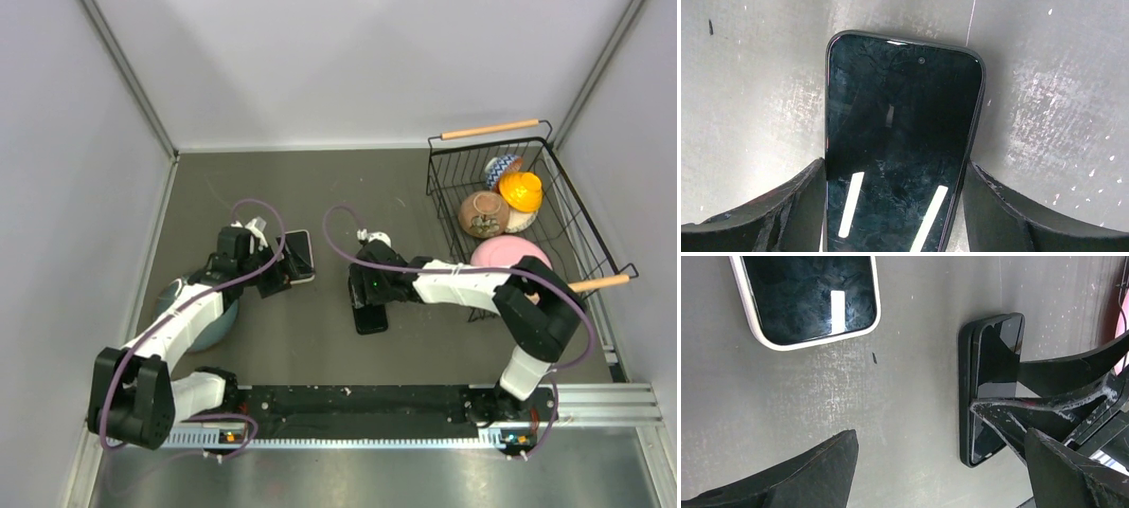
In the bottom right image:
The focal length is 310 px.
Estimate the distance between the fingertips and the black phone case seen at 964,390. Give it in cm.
14.0 centimetres
